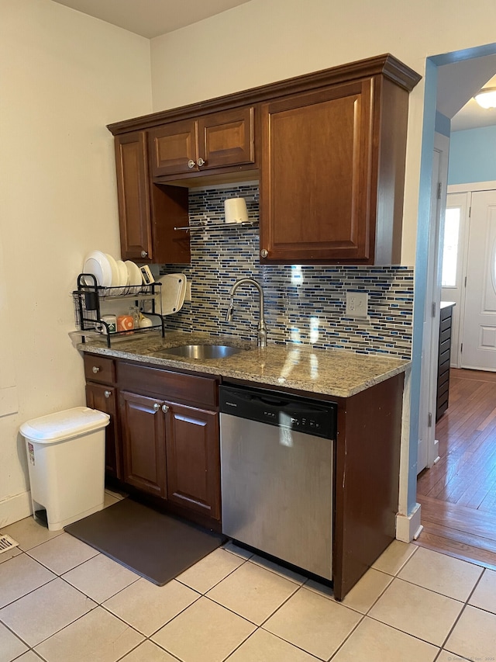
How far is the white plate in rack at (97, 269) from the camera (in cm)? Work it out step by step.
Opposite edges: (97, 251), (97, 285)
Actual span ~ 19.9 cm
Apparent span = 285 - 251 = 34 px
Focal length ~ 480 px
Distance from the camera = focal length * actual span / apparent span = 480 * 19.9 / 34 = 280.9 cm
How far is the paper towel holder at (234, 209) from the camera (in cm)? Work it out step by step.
Opposite edges: (236, 197), (236, 224)
Actual span ~ 14.4 cm
Apparent span = 224 - 197 = 27 px
Distance from the camera = focal length * actual span / apparent span = 480 * 14.4 / 27 = 256.0 cm
